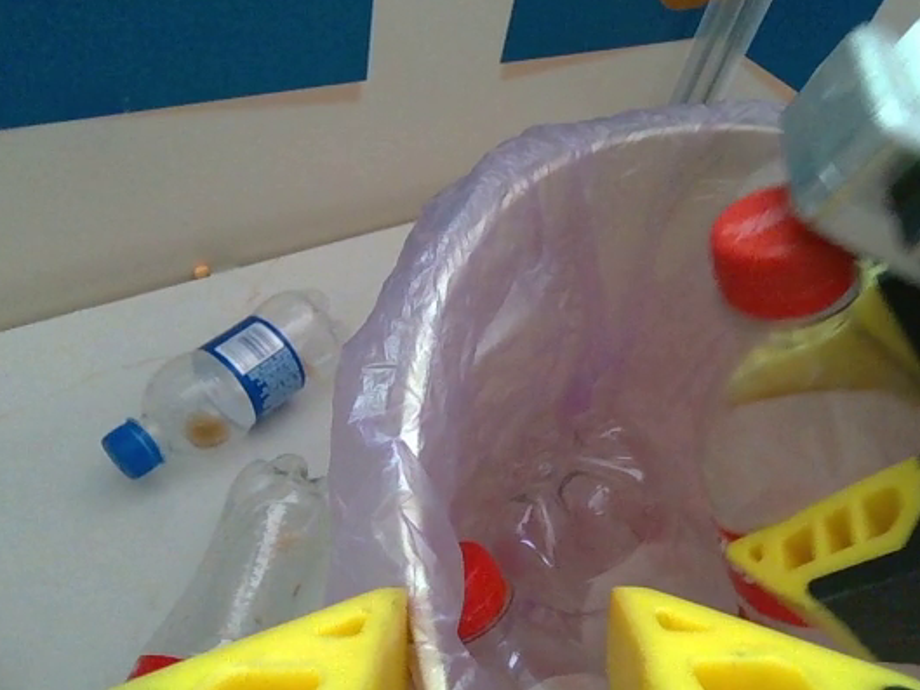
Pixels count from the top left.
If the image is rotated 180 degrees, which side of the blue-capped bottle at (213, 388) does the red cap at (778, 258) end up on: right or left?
left

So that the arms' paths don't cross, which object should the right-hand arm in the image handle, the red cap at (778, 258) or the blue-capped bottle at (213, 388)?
the red cap

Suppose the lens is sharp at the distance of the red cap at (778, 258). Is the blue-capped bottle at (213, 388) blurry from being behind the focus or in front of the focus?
behind the focus

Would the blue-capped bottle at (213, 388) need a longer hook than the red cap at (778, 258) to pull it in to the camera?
yes

